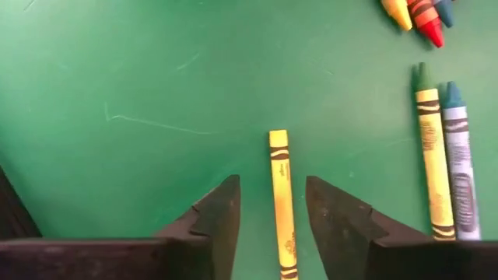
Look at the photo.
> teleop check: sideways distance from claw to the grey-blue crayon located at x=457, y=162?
right: 0.090 m
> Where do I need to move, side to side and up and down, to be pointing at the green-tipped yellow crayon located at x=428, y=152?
right: 0.076 m; up: 0.010 m
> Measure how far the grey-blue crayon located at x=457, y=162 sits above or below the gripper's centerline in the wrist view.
up: 0.005 m
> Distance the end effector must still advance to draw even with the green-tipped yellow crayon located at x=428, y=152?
0.016 m
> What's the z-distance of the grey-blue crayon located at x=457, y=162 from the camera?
0.121 m
